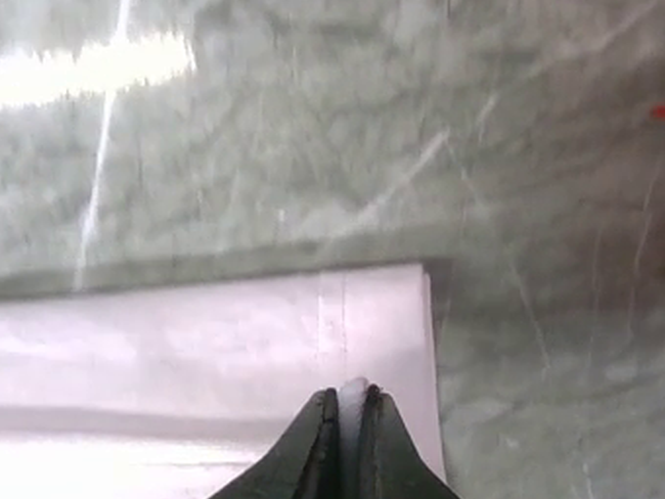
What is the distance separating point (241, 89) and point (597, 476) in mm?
144

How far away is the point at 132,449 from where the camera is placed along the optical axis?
21.1 cm

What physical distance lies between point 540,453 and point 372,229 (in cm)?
7.9

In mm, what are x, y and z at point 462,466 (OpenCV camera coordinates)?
(37, 62, 212)

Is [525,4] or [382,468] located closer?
[382,468]

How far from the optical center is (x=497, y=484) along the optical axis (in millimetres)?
213

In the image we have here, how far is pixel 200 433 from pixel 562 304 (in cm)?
10.4

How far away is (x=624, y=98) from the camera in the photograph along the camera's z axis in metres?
0.19

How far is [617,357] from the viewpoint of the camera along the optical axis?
20.5cm

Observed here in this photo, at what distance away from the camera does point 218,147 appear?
7.83 inches

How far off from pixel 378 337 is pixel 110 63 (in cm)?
9.6

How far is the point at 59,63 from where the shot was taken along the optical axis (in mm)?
197

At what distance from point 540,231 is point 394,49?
0.196 feet

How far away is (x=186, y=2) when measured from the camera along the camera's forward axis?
193 mm

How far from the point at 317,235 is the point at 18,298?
3.18 inches

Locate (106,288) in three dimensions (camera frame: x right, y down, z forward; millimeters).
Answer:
(-59, 11, 206)

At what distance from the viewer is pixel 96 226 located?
203 mm

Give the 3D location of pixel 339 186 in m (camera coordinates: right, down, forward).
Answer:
(0.002, -0.016, 0.200)

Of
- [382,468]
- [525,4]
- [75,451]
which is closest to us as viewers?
[382,468]

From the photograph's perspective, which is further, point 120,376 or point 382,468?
point 120,376

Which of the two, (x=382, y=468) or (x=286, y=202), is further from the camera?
(x=286, y=202)

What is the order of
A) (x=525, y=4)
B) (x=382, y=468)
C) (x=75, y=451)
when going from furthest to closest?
(x=75, y=451) > (x=525, y=4) > (x=382, y=468)

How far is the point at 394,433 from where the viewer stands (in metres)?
0.12
